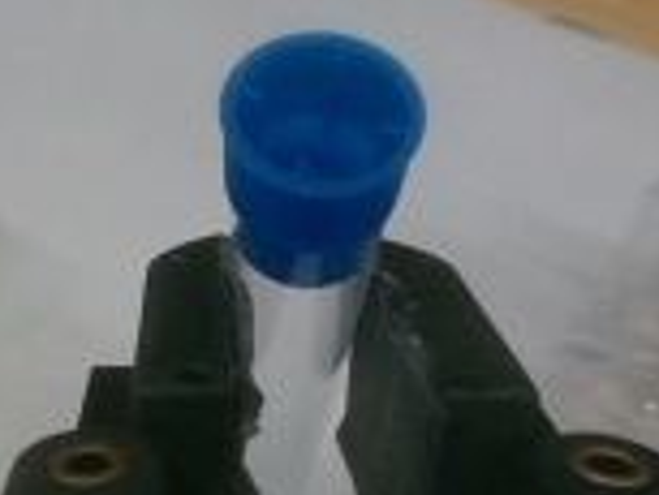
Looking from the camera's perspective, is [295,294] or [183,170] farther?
[183,170]

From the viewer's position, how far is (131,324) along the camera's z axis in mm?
279

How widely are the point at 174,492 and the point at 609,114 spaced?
0.333 metres

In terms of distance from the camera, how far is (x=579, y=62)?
40.0 centimetres

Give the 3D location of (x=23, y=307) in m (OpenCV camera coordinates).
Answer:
(-0.094, 0.018, 0.278)

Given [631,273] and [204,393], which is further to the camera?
[631,273]

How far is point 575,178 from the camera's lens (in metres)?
0.353

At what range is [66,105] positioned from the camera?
13.42 inches

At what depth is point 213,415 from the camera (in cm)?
7.6

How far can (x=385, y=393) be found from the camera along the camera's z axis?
89 mm

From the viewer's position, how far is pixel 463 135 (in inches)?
14.17

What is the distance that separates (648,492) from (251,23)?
340mm

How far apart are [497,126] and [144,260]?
14.8 cm

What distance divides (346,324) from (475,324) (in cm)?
1.3

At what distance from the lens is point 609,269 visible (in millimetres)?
325

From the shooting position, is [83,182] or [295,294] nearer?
[295,294]

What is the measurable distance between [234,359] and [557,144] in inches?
11.76

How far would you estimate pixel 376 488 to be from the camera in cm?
9.1

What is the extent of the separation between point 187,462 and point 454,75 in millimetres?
324

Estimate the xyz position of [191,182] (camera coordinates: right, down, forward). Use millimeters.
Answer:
(-48, -22, 323)

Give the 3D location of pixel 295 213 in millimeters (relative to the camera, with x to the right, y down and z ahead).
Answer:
(-3, -3, 77)
